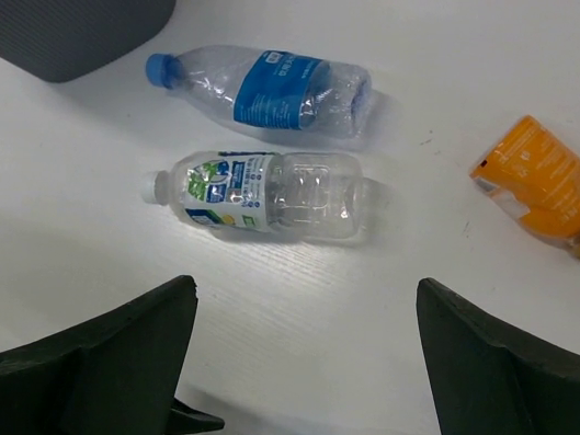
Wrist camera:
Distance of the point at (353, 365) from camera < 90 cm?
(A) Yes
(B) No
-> (A)
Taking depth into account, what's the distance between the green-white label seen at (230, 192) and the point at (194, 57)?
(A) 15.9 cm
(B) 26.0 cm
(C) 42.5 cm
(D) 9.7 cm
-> (A)
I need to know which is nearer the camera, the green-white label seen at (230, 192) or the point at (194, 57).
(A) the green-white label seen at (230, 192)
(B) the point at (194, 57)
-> (A)
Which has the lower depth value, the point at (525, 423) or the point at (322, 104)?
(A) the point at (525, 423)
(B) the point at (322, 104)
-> (A)
